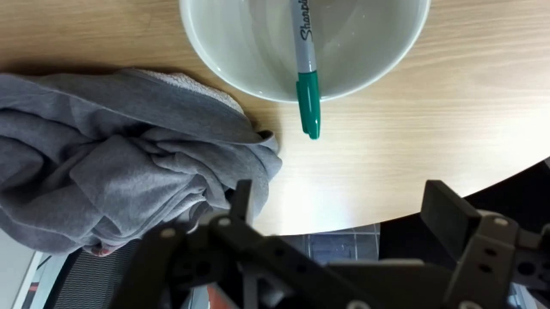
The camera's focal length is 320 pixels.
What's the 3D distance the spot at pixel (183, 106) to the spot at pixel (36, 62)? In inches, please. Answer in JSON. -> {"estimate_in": 5.3}
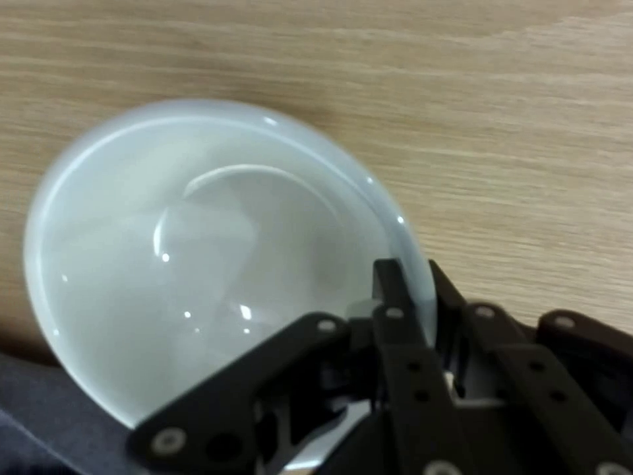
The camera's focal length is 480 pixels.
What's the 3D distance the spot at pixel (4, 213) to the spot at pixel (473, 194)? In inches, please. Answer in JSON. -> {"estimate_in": 8.0}
